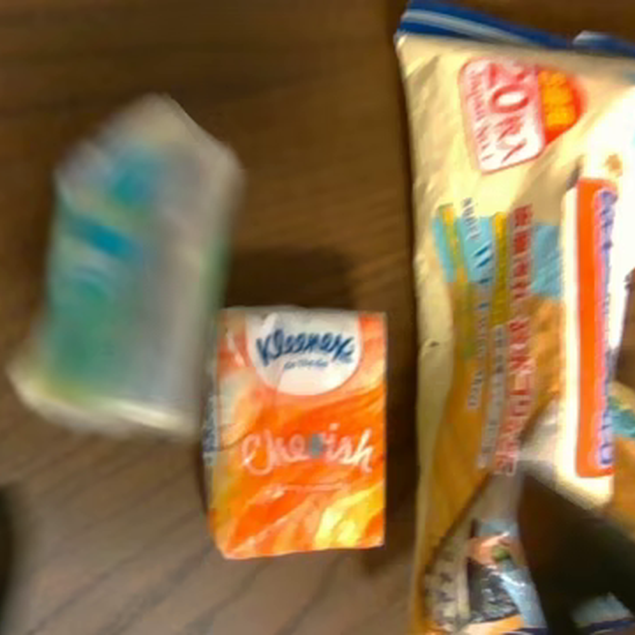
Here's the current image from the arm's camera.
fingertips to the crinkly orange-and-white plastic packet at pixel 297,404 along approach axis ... 3 inches
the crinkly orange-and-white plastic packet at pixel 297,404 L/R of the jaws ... right
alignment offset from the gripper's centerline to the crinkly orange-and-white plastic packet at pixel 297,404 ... right by 1 inch / down by 1 inch
